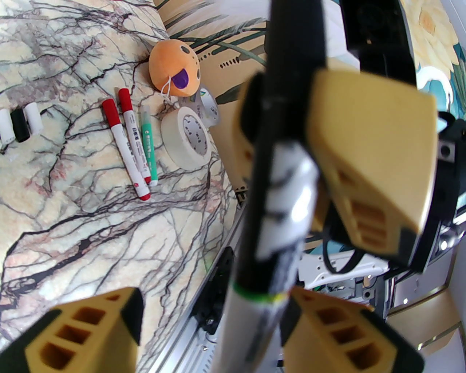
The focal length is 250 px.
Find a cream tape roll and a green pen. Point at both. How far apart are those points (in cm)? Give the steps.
Cream tape roll: at (185, 136), depth ≈ 40.4 cm
Green pen: at (149, 149), depth ≈ 34.7 cm
Difference in the image plane ≈ 5.4 cm
Depth difference = 40.4 - 34.7 = 5.7 cm
Distance = √(difference in the image plane² + depth difference²) = √(5.4² + 5.7²) = 7.9 cm
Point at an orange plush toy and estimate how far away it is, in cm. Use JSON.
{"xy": [174, 69], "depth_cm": 37.1}
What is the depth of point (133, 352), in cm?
6.9
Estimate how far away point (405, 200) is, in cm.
3.6
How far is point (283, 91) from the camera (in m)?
0.043
